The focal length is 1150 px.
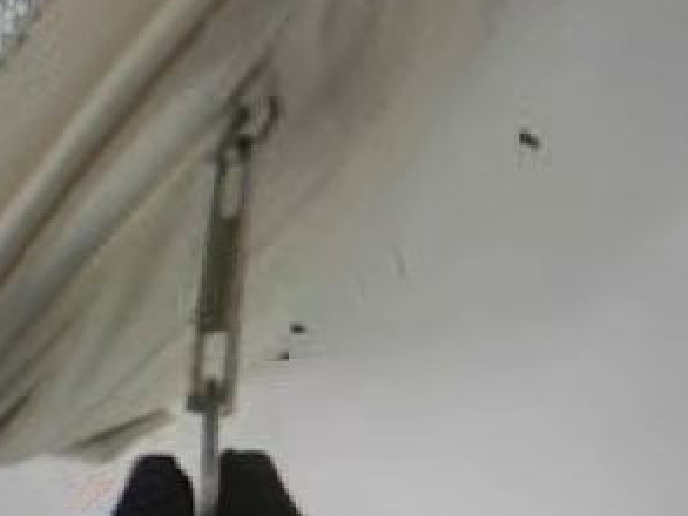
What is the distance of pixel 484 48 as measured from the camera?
0.767ft

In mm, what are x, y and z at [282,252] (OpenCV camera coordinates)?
(-13, -1, 239)

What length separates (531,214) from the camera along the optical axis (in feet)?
0.76

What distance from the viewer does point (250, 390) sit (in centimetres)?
23.9

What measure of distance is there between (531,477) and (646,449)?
0.072ft

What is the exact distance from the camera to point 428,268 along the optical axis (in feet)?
0.77

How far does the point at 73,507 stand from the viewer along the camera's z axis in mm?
244

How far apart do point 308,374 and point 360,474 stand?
0.076 feet

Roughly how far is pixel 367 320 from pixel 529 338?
1.25 inches

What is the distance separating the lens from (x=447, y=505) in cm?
23.2

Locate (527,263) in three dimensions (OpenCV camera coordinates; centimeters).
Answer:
(3.5, 0.1, 23.1)

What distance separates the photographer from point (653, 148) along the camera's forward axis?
0.23 meters

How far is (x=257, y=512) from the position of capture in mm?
103

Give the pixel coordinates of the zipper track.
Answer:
(125, 146)
